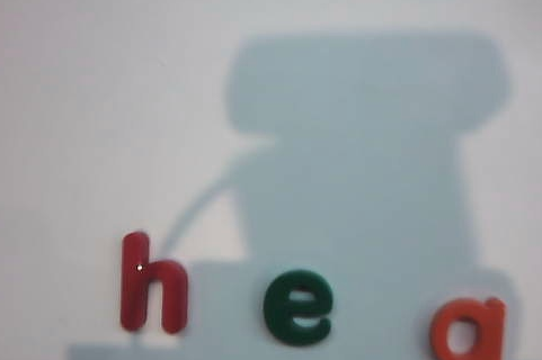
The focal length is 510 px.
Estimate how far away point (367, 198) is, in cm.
16.0
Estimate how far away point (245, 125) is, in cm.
16.1
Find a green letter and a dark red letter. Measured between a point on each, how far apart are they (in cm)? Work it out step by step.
Green letter: at (282, 308), depth ≈ 15.9 cm
Dark red letter: at (139, 272), depth ≈ 16.3 cm
Offset across the image ≈ 4.7 cm
Depth offset = 16.3 - 15.9 = 0.4 cm
Total distance = √(offset across the image² + depth offset²) = √(4.7² + 0.4²) = 4.7 cm
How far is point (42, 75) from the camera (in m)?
0.166
